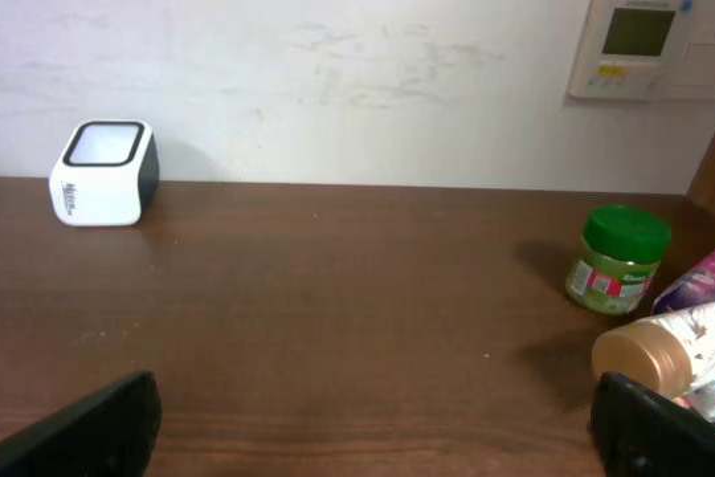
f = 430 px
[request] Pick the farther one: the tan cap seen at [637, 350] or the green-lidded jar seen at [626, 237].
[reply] green-lidded jar
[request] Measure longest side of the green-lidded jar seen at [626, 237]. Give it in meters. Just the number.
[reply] 0.10
